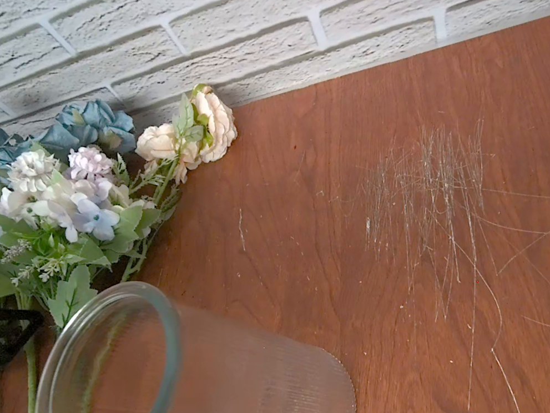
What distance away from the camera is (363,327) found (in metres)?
0.309

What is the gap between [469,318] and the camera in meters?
0.271

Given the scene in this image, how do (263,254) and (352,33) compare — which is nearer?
(263,254)

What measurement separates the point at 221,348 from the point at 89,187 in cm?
29.7

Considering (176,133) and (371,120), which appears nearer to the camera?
(371,120)

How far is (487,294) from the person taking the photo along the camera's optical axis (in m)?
0.274

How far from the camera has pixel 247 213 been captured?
0.432 metres

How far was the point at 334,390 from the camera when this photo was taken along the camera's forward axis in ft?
0.840

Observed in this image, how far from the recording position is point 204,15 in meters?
0.470

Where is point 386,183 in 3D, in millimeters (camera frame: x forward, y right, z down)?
(366, 113, -21)

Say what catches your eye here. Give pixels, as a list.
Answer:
- empty clear ribbed glass vase (197, 378)

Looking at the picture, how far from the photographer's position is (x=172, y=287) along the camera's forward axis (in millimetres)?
431

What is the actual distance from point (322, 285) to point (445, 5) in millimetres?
330

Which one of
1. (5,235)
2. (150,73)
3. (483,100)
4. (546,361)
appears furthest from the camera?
(150,73)

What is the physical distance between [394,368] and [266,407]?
0.139 metres

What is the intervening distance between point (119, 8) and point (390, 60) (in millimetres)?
323

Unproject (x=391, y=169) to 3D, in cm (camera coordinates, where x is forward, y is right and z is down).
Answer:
(37.1, 12.0, -3.5)

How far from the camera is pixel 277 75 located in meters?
0.519
